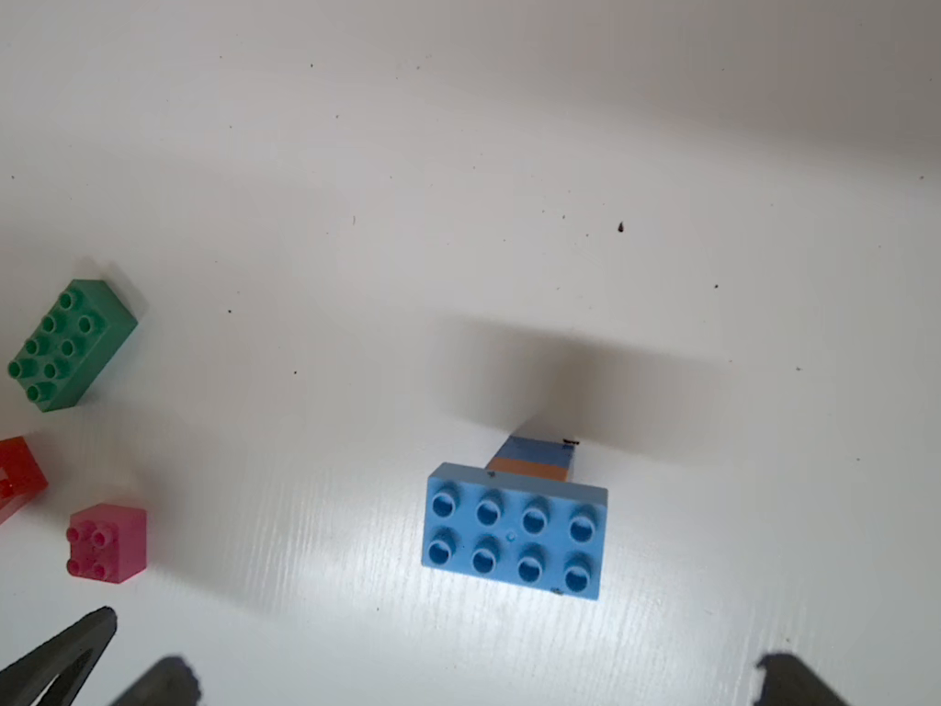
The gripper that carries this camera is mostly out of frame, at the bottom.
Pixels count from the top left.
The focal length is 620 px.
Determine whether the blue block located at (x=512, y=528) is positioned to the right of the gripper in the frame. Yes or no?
yes
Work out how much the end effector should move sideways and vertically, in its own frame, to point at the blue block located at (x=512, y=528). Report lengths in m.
right 0.02 m, then down 0.06 m
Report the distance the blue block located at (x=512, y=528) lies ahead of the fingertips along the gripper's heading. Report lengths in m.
0.10 m
